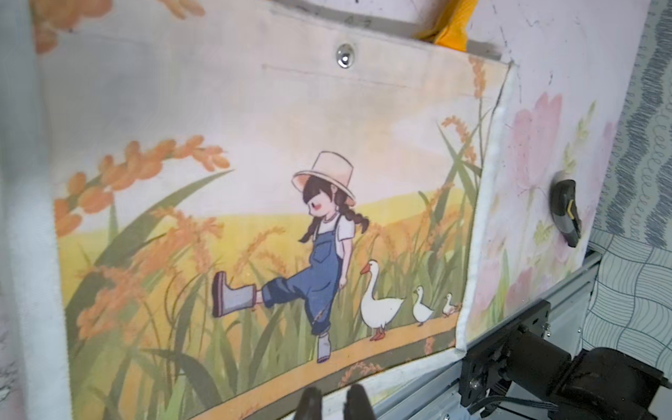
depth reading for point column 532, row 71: 35 cm
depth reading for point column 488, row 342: 43 cm
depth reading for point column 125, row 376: 17 cm
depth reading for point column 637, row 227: 60 cm
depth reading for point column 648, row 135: 57 cm
